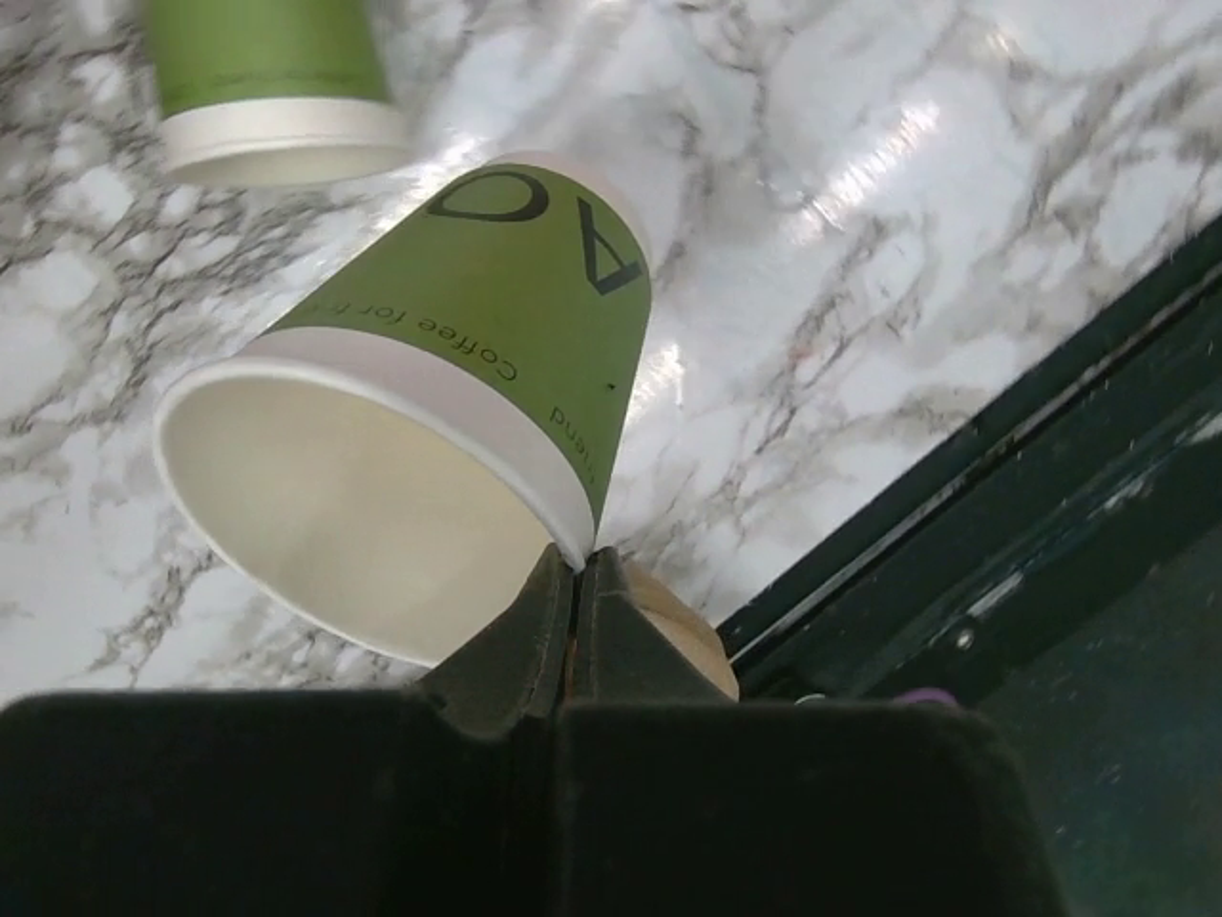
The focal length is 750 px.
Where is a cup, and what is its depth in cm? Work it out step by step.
Pixel: (388, 457)
Endpoints: (246, 570), (648, 279)
Size in the image = √((648 − 246)² + (570 − 279)²) = 496 px
Physical size ≈ 11.2 cm
Distance = focal length × physical size ÷ size in the image = 750 × 11.2 ÷ 496 = 16.9 cm
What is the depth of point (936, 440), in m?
0.40
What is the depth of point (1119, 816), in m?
0.51
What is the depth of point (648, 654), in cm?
9.0
